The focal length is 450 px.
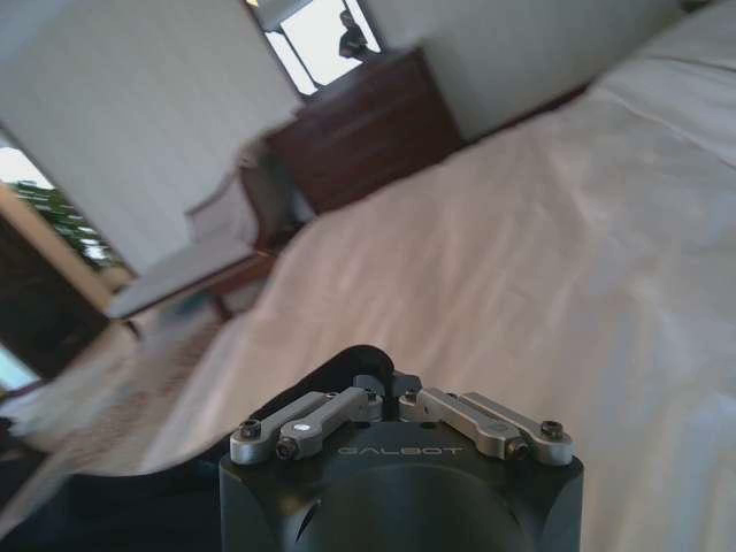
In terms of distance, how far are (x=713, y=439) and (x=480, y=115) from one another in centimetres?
308.0

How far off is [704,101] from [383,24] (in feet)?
8.423

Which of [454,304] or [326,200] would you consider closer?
[454,304]

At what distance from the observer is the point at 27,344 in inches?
157.69

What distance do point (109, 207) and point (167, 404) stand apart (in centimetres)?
221.4

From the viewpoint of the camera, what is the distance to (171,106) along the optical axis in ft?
11.112

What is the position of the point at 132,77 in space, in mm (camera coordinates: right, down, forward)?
(-1693, -1498, 3307)

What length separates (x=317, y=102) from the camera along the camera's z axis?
2.814 metres

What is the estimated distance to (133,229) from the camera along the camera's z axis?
400.2 centimetres

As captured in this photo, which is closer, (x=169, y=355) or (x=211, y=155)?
(x=169, y=355)

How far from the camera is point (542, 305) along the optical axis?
0.670m

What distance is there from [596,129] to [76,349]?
4.811 meters

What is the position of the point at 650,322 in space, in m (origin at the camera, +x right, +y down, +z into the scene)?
(0.355, 0.053, 0.549)

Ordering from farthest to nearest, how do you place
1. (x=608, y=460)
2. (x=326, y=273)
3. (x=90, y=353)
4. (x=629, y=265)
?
(x=90, y=353) > (x=326, y=273) > (x=629, y=265) > (x=608, y=460)

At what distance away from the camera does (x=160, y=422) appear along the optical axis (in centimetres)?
240.4

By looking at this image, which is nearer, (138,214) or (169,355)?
(169,355)

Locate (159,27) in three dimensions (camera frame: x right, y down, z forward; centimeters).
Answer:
(-140.7, -176.0, 310.5)

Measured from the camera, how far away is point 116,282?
17.508 ft

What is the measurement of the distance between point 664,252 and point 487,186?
0.538 meters

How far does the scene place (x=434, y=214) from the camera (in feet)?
3.742

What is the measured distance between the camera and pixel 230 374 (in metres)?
0.970

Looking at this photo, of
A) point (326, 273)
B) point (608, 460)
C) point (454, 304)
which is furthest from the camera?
point (326, 273)

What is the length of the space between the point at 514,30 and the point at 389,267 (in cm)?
259.3
